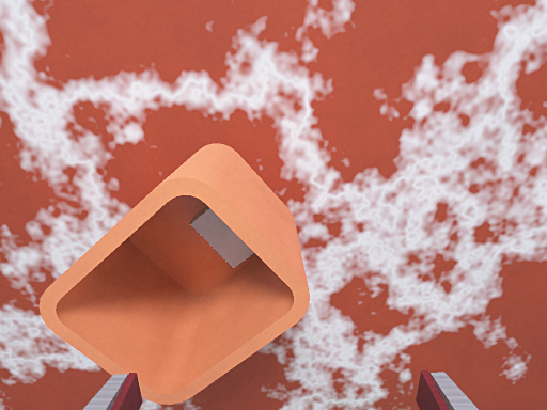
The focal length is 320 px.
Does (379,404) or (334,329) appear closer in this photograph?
(334,329)

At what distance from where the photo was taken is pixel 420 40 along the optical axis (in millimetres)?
194

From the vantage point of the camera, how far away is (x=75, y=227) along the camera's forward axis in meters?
0.23

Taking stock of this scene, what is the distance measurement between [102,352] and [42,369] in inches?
6.85

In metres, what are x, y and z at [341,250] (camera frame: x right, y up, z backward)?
(0.050, -0.034, -0.240)

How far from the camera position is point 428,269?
24.7 centimetres

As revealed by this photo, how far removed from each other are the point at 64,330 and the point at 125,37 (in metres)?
0.16

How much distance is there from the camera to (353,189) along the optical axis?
22.5 centimetres

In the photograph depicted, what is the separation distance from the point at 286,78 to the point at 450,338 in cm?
24.6

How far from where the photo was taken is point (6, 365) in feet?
0.89

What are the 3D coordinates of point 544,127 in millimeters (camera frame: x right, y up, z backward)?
(178, 51, -212)

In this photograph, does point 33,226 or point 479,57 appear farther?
point 33,226

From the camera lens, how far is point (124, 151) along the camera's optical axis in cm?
21.3

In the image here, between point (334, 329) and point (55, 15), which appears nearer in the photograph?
point (55, 15)

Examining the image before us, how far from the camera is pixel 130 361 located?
16.9cm

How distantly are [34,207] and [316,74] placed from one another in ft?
0.69

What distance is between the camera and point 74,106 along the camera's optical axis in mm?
203
